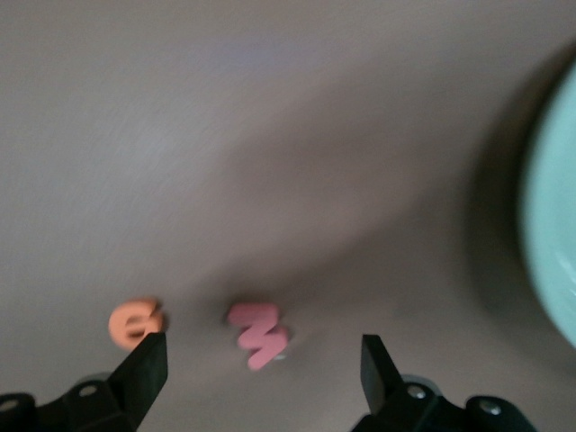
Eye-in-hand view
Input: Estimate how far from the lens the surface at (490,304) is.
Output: About 18 centimeters.
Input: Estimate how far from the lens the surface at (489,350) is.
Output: About 19 centimeters.
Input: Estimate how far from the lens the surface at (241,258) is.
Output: About 18 centimeters.
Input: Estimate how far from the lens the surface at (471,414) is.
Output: About 10 centimeters.
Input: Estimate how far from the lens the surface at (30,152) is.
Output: About 17 centimeters.
